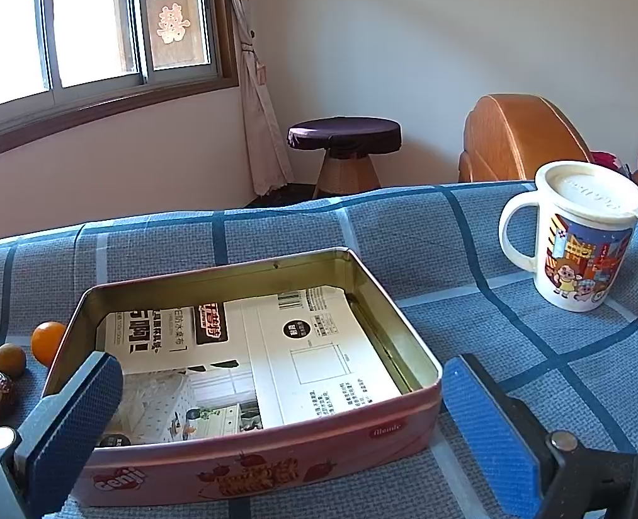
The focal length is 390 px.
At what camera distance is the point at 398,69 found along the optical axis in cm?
214.5

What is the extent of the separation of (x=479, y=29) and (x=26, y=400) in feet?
8.23

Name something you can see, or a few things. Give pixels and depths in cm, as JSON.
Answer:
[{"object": "pink tin", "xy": [264, 466], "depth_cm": 15.3}]

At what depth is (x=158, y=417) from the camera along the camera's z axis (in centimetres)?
20.3

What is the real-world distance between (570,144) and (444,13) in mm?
1422

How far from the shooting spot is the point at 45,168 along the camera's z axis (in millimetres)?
1051

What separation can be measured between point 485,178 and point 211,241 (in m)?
1.43

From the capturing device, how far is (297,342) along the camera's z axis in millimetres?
264

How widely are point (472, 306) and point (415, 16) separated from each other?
2273mm

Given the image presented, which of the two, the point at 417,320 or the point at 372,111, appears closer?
the point at 417,320

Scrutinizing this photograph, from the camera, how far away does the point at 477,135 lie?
5.086 ft

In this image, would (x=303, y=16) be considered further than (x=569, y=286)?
Yes

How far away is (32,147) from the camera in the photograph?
0.98 m

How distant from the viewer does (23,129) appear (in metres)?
0.94

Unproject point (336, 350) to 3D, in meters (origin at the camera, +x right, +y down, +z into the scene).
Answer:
(0.012, 0.061, 0.257)

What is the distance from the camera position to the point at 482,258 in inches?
12.72

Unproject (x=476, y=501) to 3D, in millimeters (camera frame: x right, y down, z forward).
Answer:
(79, 116, 149)

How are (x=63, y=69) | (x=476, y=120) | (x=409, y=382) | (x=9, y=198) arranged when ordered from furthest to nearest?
(x=476, y=120) → (x=63, y=69) → (x=9, y=198) → (x=409, y=382)
